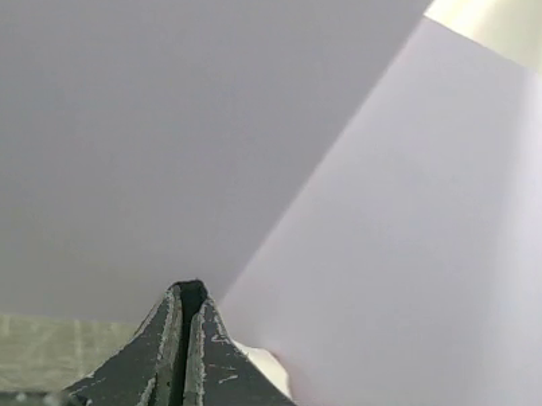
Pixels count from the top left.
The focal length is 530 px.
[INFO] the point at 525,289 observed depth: 88.0 centimetres
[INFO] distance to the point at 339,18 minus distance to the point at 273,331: -17.9 centimetres
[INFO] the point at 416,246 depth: 100.8 centimetres
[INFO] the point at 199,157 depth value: 100.1 centimetres
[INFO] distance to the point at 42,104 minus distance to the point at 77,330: -26.6 centimetres
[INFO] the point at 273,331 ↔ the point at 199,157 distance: 43.7 centimetres
